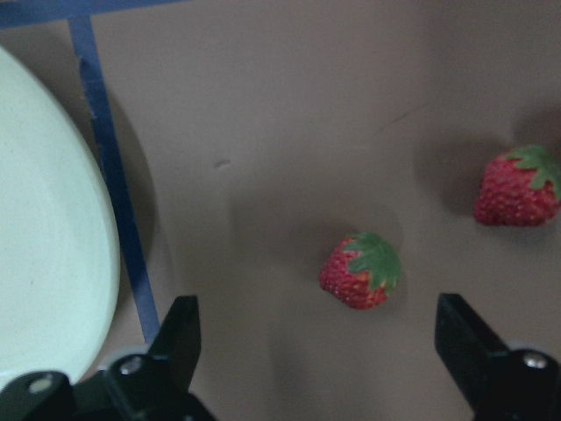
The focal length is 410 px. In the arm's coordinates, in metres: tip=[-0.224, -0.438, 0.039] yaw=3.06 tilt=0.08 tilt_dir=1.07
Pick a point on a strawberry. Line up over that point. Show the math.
Strawberry: pixel (359, 272)
Spot straight below the gripper: (315, 272)
Error right in the image ≈ 0.018 m
Error up in the image ≈ 0.009 m
Image right, in the arm's axes = (cos(yaw), sin(yaw)) = (cos(3.06), sin(3.06)) = (-0.997, 0.082)
Image up, in the arm's axes = (-sin(yaw), cos(yaw)) = (-0.082, -0.997)
Move = error right × image right + error up × image up = 0.018 × (-0.997, 0.082) + 0.009 × (-0.082, -0.997) = (-0.019, -0.007) m
Goal = tip + move = (-0.224, -0.438) + (-0.019, -0.007) = (-0.243, -0.445) m
Distance to move = √((-0.019)² + (-0.007)²) = 0.02025 m
Lined up to begin with (within 0.02 m)? 0.02025 ≥ 0.02, so no
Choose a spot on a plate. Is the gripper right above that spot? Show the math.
Plate: pixel (59, 246)
Spot straight below the gripper: (315, 272)
Error right in the image ≈ -0.117 m
Error up in the image ≈ 0.016 m
Image right, in the arm's axes = (cos(yaw), sin(yaw)) = (cos(3.06), sin(3.06)) = (-0.997, 0.082)
Image up, in the arm's axes = (-sin(yaw), cos(yaw)) = (-0.082, -0.997)
Move = error right × image right + error up × image up = -0.117 × (-0.997, 0.082) + 0.016 × (-0.082, -0.997) = (0.115, -0.026) m
Goal = tip + move = (-0.224, -0.438) + (0.115, -0.026) = (-0.109, -0.464) m
Distance to move = √(0.115² + (-0.026)²) = 0.118 m
Lined up (within 0.02 m)? 0.118 ≥ 0.02, so no
